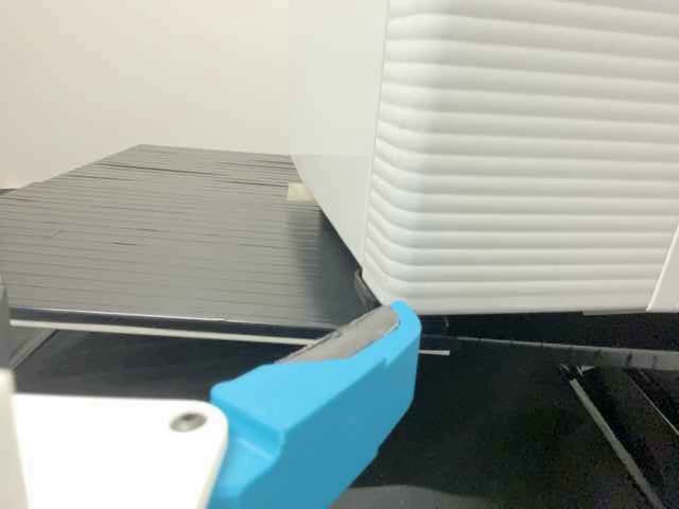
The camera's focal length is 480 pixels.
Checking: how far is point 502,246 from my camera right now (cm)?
It's about 20.0 centimetres away.
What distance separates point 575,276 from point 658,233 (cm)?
About 3.9 centimetres.
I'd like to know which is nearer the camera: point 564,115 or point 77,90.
It's point 564,115.
